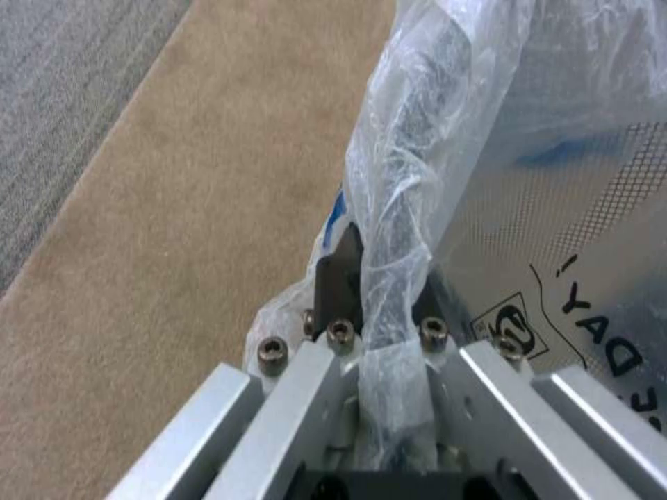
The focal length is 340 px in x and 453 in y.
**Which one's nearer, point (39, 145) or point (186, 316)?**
Point (186, 316).

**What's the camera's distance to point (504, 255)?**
About 206 mm.

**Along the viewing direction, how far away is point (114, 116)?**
About 489 mm.

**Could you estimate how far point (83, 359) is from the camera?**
About 365 mm.

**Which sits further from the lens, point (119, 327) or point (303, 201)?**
Point (303, 201).

